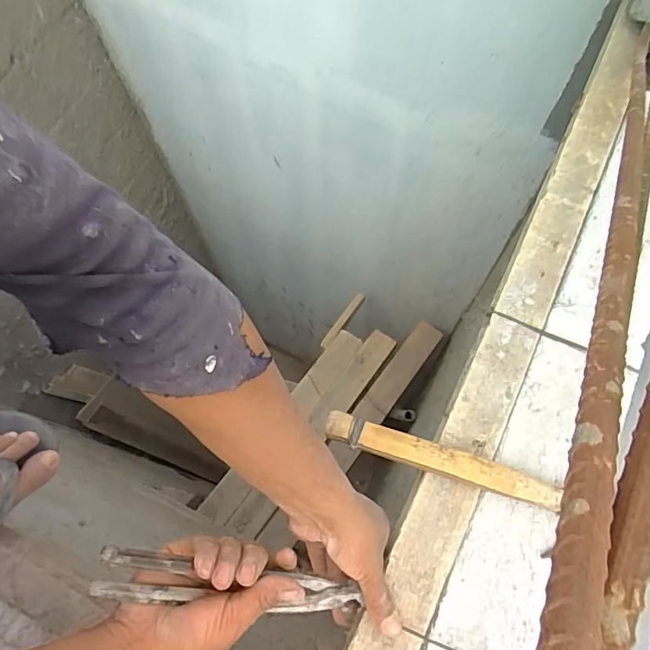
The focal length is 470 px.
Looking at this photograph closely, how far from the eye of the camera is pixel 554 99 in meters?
0.932

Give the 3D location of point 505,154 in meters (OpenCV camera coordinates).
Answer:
(0.411, -0.389, 1.080)

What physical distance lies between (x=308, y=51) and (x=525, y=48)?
0.496 metres

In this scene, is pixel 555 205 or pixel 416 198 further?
pixel 416 198

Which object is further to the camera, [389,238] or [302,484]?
[389,238]

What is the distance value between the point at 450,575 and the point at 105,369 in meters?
1.904

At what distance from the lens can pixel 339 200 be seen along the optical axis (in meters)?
1.528

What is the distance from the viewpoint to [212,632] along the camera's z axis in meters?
0.346

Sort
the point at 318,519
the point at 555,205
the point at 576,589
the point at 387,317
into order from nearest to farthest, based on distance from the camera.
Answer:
the point at 576,589, the point at 318,519, the point at 555,205, the point at 387,317

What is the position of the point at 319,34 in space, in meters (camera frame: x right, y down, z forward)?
(-0.014, -0.667, 1.081)

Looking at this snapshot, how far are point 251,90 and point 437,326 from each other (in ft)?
3.505

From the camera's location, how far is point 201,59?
129.2cm

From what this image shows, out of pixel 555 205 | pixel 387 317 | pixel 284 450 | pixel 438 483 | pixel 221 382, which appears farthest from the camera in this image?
pixel 387 317

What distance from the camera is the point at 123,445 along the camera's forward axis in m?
2.274

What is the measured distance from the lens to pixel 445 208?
131.3cm

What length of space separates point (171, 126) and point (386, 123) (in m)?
0.830

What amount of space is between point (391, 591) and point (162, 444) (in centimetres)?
219.7

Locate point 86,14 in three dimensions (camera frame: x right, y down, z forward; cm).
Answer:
(-67.4, -87.7, 132.0)

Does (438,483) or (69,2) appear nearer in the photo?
(438,483)

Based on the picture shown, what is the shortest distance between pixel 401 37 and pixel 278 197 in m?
0.777

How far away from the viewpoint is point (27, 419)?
0.522 meters

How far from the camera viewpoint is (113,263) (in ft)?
0.782

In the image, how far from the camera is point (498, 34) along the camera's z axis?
889 millimetres
